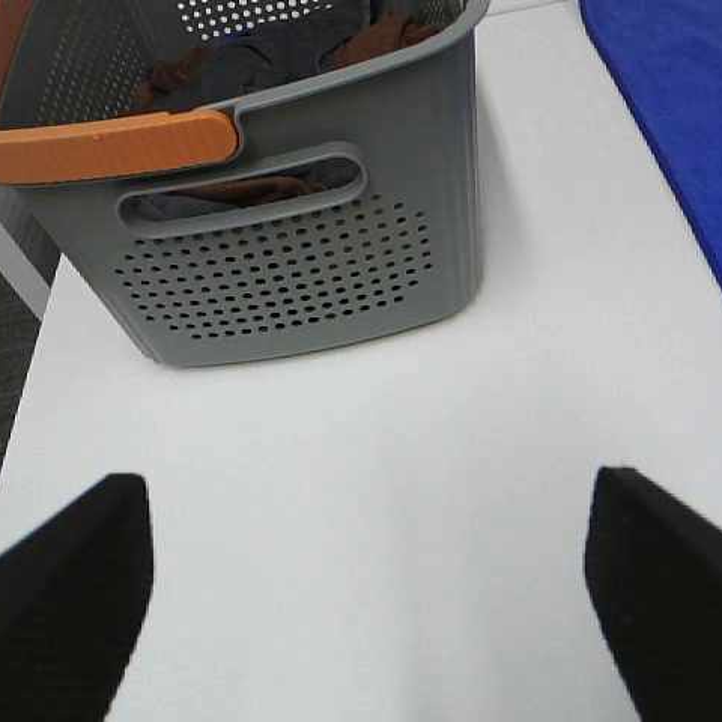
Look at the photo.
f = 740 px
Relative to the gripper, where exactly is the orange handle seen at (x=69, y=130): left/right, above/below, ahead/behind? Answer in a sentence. Move the gripper 125 millimetres left, 38 millimetres up and 232 millimetres forward.
